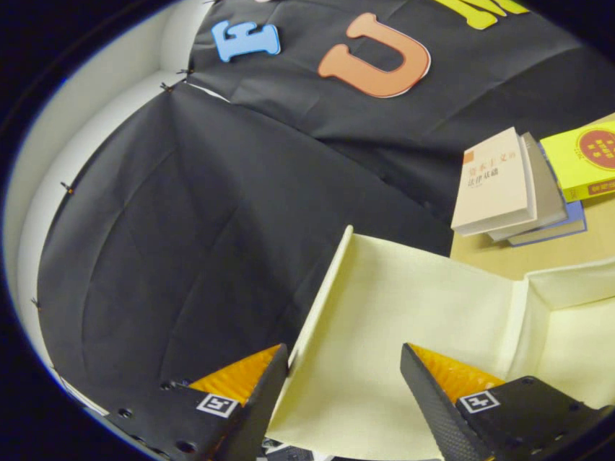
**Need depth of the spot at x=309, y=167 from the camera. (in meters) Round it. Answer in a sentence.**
The spot at x=309, y=167 has a depth from the camera of 0.85 meters.

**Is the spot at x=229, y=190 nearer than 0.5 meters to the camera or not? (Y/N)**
N

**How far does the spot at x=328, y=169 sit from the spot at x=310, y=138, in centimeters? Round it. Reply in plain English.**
Straight-line distance, the spot at x=310, y=138 to the spot at x=328, y=169: 18 centimeters.

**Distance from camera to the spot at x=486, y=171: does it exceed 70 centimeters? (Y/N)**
N

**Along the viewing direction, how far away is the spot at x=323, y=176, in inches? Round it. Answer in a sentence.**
From the viewpoint of this photo, the spot at x=323, y=176 is 33 inches away.

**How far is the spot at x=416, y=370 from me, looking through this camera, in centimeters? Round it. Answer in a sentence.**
The distance from the camera to the spot at x=416, y=370 is 10 centimeters.

